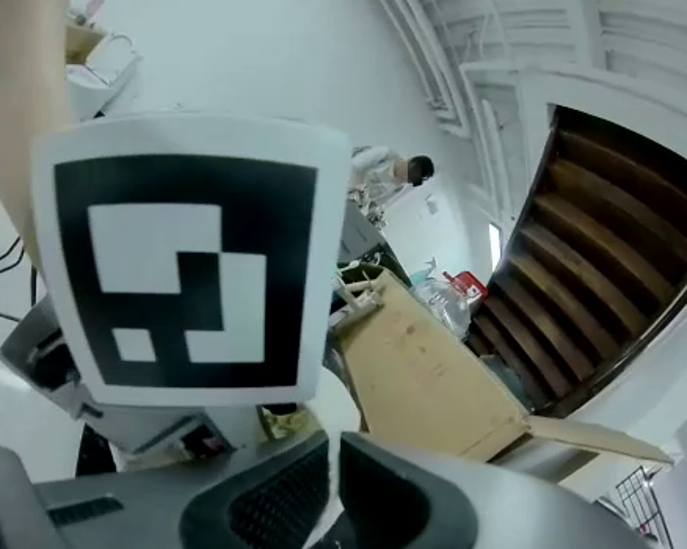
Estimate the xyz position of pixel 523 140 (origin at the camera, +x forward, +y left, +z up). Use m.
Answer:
(1.761, -1.593, 1.260)

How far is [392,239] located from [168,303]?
3.274 metres

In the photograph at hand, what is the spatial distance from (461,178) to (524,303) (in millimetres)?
1849

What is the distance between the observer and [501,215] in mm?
2615

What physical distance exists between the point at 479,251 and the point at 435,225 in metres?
1.168

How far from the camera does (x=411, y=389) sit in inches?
17.66

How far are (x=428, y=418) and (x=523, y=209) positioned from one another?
2.025m

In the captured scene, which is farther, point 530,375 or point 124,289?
point 530,375

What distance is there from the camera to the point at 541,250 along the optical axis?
159.3 centimetres

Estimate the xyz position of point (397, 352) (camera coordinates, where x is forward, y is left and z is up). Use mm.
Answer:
(522, -127, -178)

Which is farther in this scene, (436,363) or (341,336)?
(341,336)

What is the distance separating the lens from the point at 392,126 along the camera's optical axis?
2.353m

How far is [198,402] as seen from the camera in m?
0.064

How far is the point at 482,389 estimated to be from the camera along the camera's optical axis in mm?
357

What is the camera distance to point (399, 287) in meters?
0.638

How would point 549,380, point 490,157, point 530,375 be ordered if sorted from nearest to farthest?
point 549,380 < point 530,375 < point 490,157

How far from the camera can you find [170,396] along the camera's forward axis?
61 mm

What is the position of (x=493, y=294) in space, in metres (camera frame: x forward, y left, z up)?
(2.225, -1.544, -0.161)

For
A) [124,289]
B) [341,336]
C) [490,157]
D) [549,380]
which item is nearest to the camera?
[124,289]

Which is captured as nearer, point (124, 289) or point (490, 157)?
point (124, 289)

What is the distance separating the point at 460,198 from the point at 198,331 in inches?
141.87

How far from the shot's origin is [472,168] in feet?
9.324
